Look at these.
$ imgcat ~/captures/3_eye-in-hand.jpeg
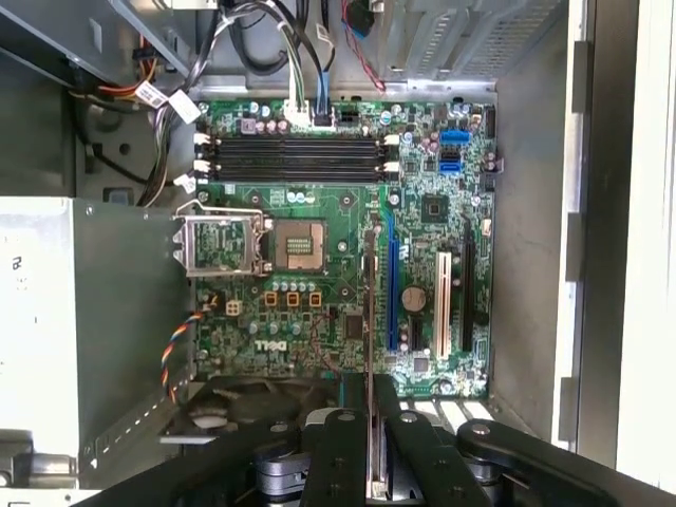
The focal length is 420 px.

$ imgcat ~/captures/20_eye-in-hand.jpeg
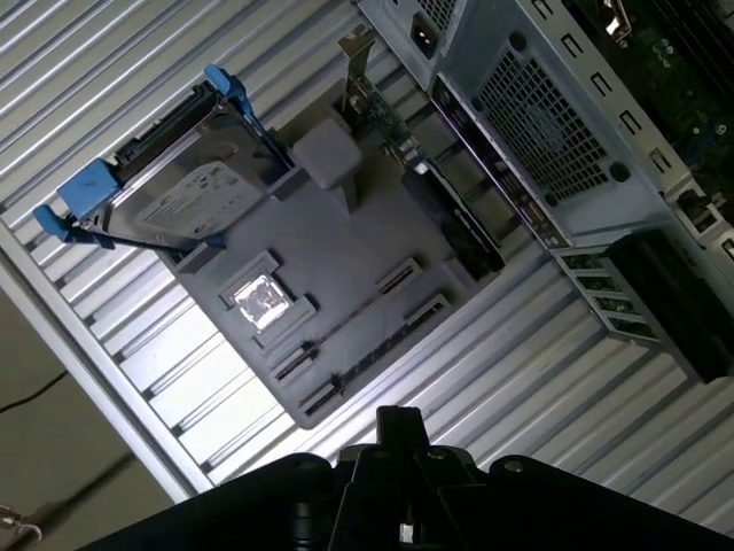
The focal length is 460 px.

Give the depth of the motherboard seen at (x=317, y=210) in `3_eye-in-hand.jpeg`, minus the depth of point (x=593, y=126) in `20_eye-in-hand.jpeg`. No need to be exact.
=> 125mm.
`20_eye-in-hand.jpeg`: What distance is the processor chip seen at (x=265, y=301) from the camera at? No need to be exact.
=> 360mm.
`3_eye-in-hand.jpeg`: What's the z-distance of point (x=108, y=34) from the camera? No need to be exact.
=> 294mm.
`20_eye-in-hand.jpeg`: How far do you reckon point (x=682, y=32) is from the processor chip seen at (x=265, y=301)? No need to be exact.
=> 396mm.
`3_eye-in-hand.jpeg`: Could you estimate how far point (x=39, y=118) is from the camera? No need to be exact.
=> 325mm.
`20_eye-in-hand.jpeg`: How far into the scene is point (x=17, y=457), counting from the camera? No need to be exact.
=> 1203mm.
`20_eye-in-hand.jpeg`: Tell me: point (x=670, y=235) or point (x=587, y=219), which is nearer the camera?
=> Point (x=670, y=235).
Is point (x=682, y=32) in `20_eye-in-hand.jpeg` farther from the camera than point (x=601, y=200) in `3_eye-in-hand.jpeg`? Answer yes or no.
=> Yes.
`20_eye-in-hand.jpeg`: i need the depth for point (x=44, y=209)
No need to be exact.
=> 212mm.
